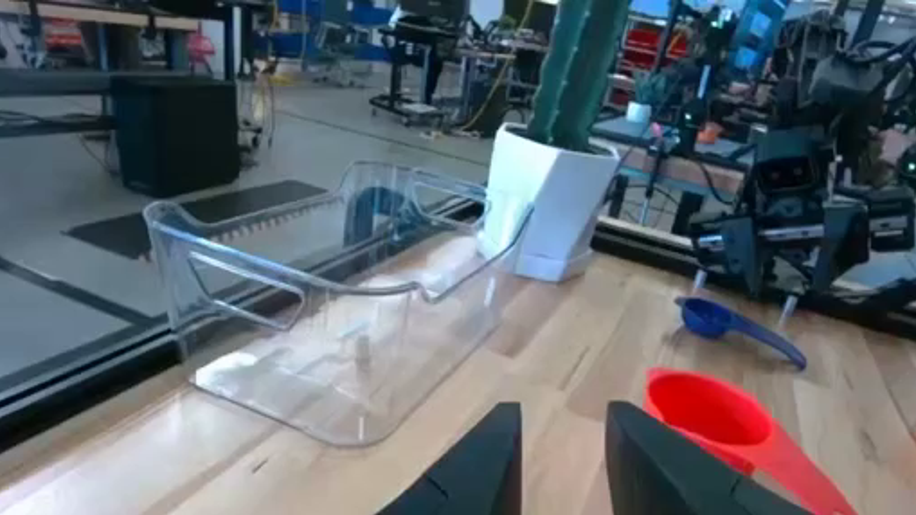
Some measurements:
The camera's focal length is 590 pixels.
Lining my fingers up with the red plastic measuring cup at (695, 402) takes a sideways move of four inches right.
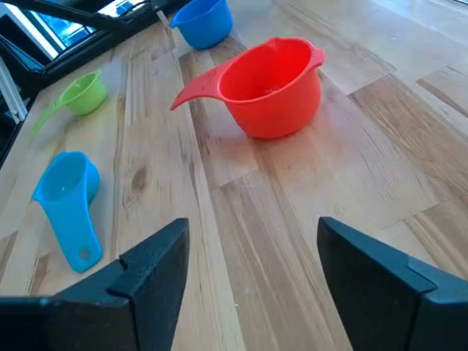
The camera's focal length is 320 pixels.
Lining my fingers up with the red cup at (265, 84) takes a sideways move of one inch right.
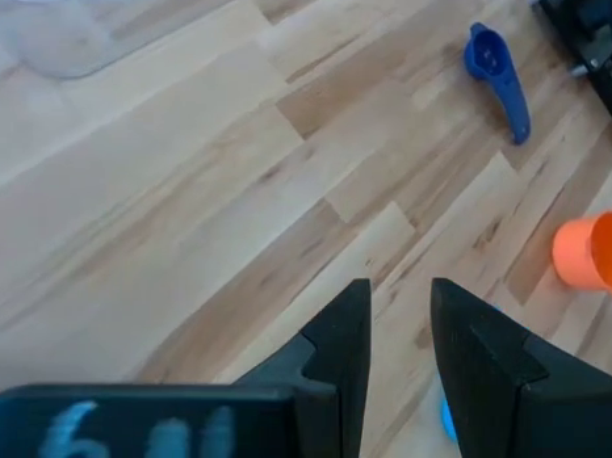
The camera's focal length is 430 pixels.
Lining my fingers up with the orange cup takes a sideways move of ten inches right.
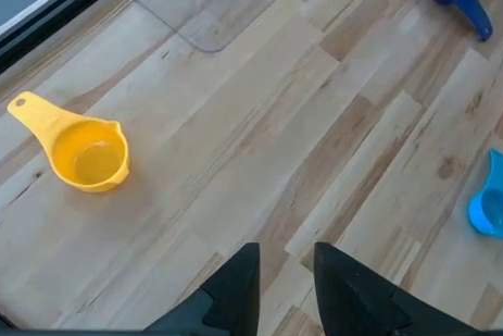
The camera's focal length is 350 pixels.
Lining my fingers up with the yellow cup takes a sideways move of eight inches left.
